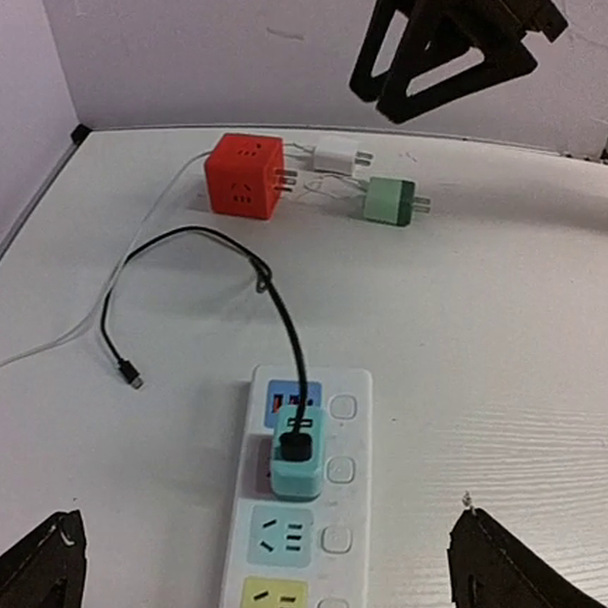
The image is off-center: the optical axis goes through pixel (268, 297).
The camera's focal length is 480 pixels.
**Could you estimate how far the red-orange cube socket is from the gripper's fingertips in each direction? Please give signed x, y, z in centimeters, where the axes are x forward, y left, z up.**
(31.9, 1.9, 17.0)

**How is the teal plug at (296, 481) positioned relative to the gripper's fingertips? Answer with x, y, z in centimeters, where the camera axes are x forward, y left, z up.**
(13.6, -1.5, -3.9)

